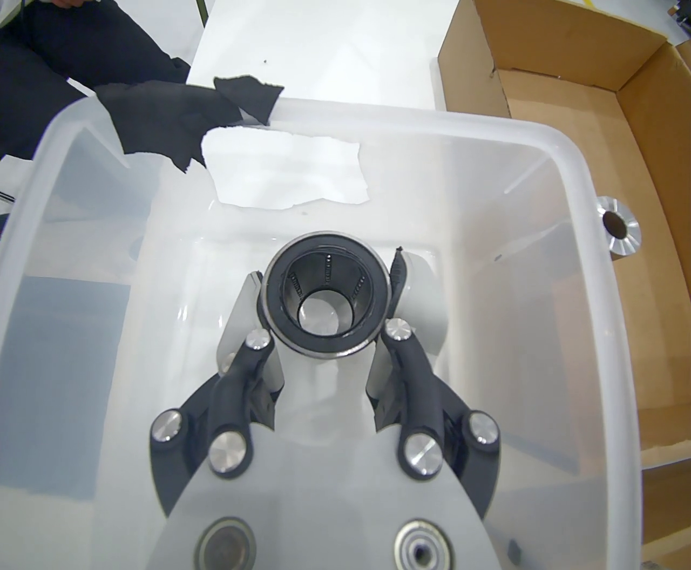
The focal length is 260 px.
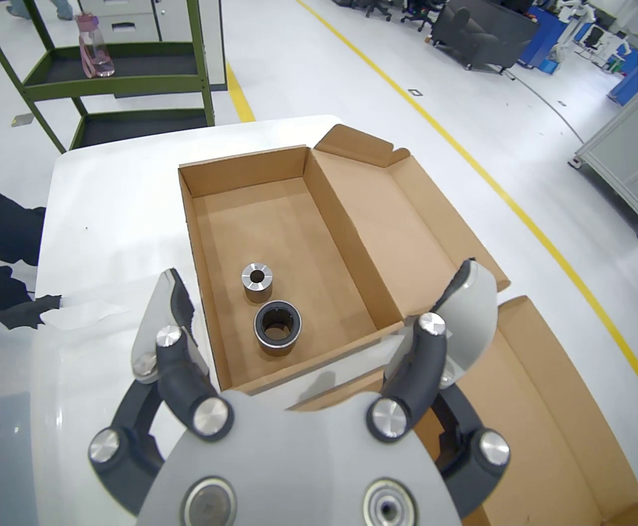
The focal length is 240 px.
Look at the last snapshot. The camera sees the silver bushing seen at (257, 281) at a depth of 311 mm.
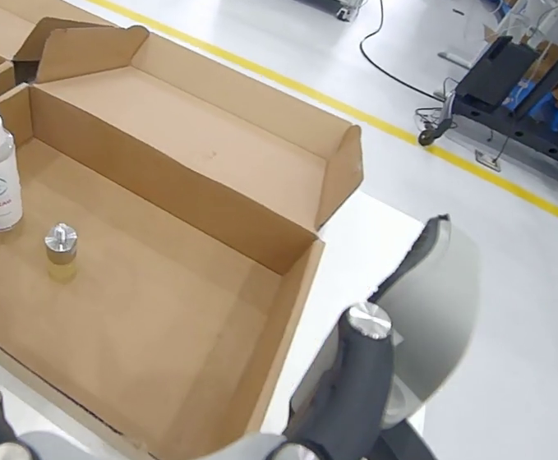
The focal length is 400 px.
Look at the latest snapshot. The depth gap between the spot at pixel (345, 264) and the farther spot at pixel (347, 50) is 1775 mm.
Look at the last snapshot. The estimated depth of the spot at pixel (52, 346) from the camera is 274 mm.
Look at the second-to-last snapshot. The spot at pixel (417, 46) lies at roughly 2492 mm from the camera.
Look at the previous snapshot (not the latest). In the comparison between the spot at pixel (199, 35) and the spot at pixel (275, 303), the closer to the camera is the spot at pixel (275, 303).
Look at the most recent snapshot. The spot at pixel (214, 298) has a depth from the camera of 358 mm.
